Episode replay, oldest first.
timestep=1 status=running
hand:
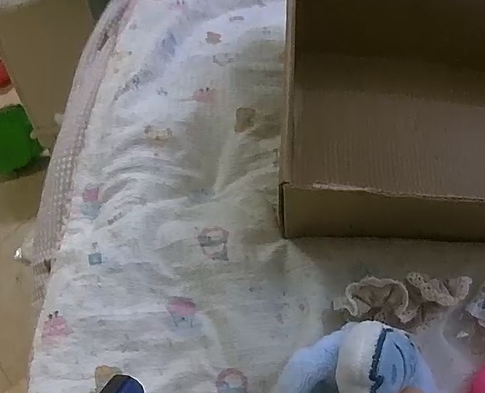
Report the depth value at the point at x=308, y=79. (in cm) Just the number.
34.4
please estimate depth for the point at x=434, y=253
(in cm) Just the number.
26.2
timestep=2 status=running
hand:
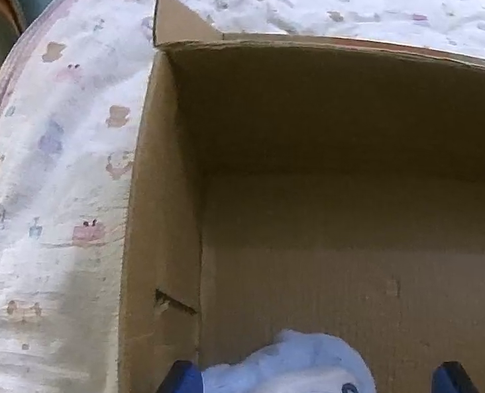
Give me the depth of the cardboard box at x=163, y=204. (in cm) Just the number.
14.6
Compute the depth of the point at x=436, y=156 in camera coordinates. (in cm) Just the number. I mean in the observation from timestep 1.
30.5
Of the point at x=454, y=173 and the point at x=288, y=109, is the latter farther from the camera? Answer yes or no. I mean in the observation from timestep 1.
No
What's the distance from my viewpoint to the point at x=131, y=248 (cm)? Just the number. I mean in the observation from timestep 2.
11.5
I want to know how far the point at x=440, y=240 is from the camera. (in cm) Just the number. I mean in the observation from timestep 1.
26.7
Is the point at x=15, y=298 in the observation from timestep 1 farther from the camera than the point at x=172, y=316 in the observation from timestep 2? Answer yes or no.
Yes
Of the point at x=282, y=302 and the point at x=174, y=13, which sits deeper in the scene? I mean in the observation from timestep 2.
point at x=282, y=302
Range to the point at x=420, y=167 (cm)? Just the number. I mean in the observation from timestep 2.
21.0
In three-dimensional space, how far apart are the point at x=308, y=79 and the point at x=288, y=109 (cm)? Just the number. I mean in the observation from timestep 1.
14.2
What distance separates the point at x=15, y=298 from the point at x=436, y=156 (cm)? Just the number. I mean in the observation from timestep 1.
94.6
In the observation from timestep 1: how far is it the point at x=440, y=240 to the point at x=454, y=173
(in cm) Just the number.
6.6
